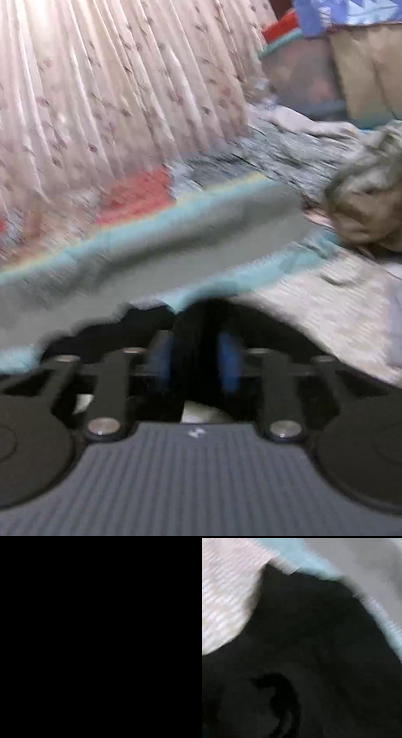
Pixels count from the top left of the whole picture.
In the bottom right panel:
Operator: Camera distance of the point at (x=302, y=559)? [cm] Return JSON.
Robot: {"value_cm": 48.9}
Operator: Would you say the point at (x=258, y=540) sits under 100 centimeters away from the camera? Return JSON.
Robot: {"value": true}
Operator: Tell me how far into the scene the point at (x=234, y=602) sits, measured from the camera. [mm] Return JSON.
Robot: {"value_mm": 307}
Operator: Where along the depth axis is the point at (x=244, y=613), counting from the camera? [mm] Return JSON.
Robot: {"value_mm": 307}
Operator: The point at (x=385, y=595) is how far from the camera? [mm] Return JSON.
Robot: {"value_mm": 627}
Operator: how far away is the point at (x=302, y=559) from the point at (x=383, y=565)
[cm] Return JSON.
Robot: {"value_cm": 24.6}
